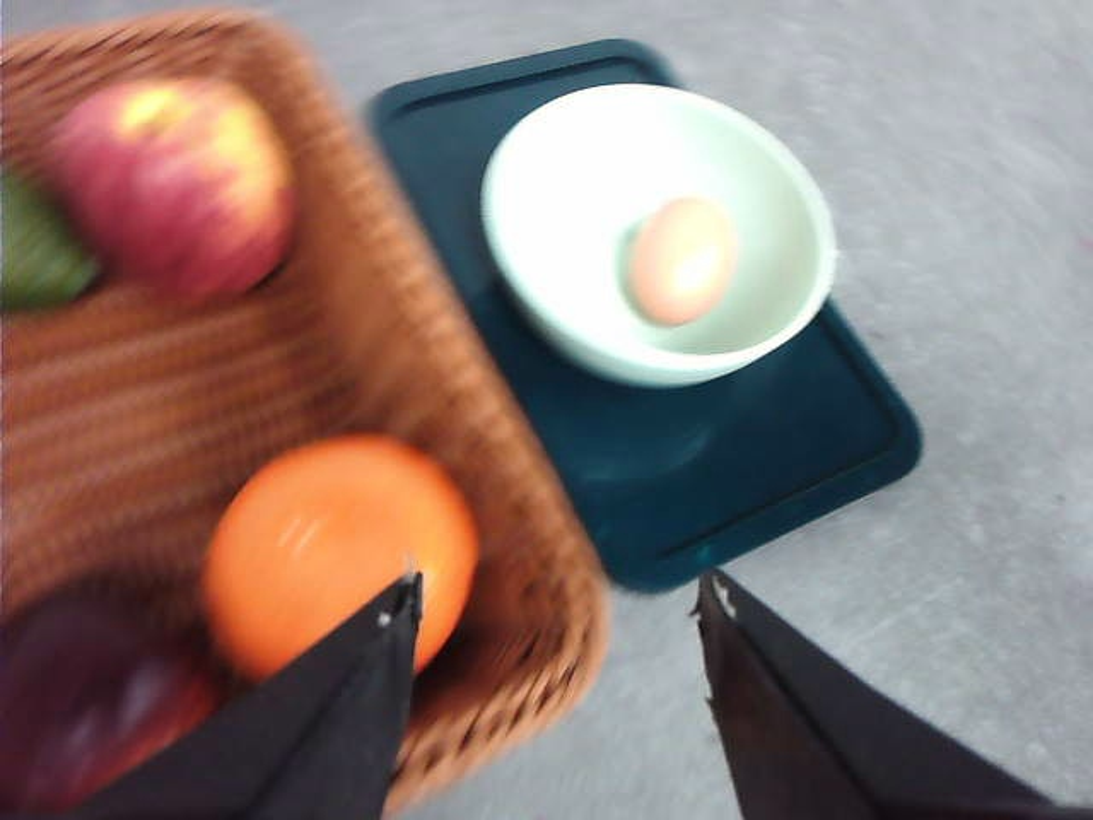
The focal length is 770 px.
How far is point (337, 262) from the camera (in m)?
0.298
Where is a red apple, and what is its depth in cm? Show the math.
Pixel: (173, 178)
Endpoints: (161, 80), (184, 296)
Size in pixels = sqrt((184 - 161)^2 + (296 - 80)^2) = 217 px
Real size ≈ 7.6 cm
Distance from the camera = focal length * real size / size in pixels = 770 * 7.6 / 217 = 27.0 cm
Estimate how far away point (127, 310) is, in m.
0.301
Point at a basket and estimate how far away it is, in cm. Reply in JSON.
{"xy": [146, 405], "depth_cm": 28.7}
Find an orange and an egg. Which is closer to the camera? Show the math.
Orange: at (347, 513), depth ≈ 22.1 cm
Egg: at (685, 246), depth ≈ 34.7 cm
Depths: 22.1 < 34.7
Closer to the camera: orange
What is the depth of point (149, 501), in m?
0.272
